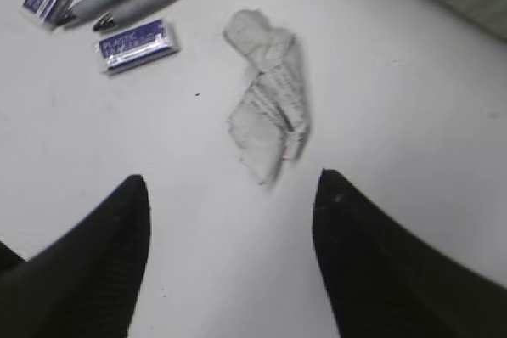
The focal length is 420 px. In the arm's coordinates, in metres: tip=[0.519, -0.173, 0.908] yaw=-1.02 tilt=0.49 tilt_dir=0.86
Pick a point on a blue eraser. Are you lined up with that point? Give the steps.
Blue eraser: at (135, 45)
Where the gripper would land: (262, 169)
Offset right in the image ≈ -0.077 m
Offset up in the image ≈ 0.074 m
Image right, in the arm's axes = (cos(yaw), sin(yaw)) = (cos(-1.02), sin(-1.02)) = (0.523, -0.852)
Image up, in the arm's axes = (-sin(yaw), cos(yaw)) = (0.852, 0.523)
Move = offset right · image right + offset up · image up = -0.077 · (0.523, -0.852) + 0.074 · (0.852, 0.523) = (0.023, 0.104) m
Target = tip + move = (0.519, -0.173) + (0.023, 0.104) = (0.542, -0.069) m
Distance to move = √(0.023² + 0.104²) = 0.107 m
Lined up (within 0.02 m)? 0.107 ≥ 0.02, so no
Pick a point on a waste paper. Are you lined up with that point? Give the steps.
Waste paper: at (269, 100)
Where the gripper would land: (262, 169)
Offset right in the image ≈ 0.004 m
Offset up in the image ≈ 0.040 m
Image right, in the arm's axes = (cos(yaw), sin(yaw)) = (cos(-1.02), sin(-1.02)) = (0.523, -0.852)
Image up, in the arm's axes = (-sin(yaw), cos(yaw)) = (0.852, 0.523)
Move = offset right · image right + offset up · image up = 0.004 · (0.523, -0.852) + 0.040 · (0.852, 0.523) = (0.036, 0.018) m
Target = tip + move = (0.519, -0.173) + (0.036, 0.018) = (0.555, -0.155) m
Distance to move = √(0.036² + 0.018²) = 0.040 m
Lined up (within 0.02 m)? 0.040 ≥ 0.02, so no
